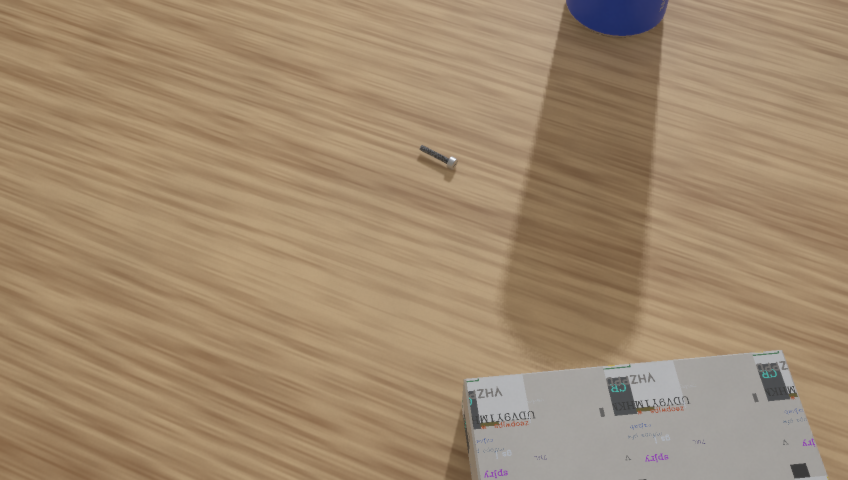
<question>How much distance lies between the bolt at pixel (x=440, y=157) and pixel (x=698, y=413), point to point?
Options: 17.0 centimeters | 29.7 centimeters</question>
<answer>17.0 centimeters</answer>
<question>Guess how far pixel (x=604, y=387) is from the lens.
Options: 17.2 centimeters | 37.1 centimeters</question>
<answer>37.1 centimeters</answer>
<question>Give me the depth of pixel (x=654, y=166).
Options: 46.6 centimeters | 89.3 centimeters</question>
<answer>46.6 centimeters</answer>
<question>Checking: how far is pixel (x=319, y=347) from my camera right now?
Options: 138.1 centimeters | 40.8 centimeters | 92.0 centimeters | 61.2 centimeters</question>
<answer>40.8 centimeters</answer>
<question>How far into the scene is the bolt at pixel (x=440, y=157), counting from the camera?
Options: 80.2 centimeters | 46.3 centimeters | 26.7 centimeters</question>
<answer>46.3 centimeters</answer>
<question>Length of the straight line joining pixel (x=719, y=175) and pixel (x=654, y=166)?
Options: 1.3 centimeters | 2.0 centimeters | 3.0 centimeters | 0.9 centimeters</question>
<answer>3.0 centimeters</answer>
